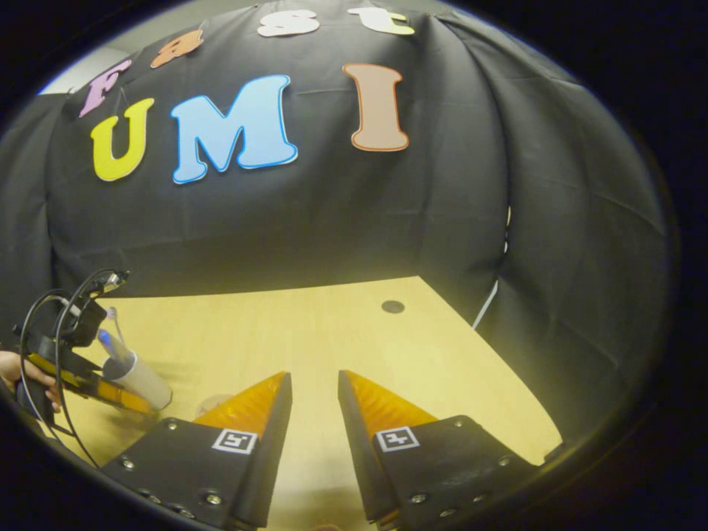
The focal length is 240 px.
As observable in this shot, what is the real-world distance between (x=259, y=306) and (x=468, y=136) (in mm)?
738

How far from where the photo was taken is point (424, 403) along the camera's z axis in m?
0.253

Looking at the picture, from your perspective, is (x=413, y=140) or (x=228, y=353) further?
(x=413, y=140)

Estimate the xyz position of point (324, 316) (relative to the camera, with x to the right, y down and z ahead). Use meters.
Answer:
(-0.058, 0.114, 0.460)

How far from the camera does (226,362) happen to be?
1.008 ft

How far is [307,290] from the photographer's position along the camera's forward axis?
1.895 ft

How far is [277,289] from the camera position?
61.2 centimetres

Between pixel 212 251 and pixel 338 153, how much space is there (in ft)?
1.410

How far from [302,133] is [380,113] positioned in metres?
0.203

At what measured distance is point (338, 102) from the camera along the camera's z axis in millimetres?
447

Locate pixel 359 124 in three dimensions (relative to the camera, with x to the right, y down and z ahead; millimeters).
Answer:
(29, -384, 478)

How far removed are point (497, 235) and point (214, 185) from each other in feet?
2.590

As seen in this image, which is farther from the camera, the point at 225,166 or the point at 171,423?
the point at 225,166

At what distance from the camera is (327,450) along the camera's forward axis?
0.181 m

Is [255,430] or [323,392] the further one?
[323,392]

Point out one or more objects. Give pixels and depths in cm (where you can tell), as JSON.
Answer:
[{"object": "pale wooden desktop", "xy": [300, 331], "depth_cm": 40.7}, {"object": "cup", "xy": [140, 378]}, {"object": "coaster", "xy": [211, 404]}]

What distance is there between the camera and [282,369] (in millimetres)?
307

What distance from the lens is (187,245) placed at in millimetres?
529
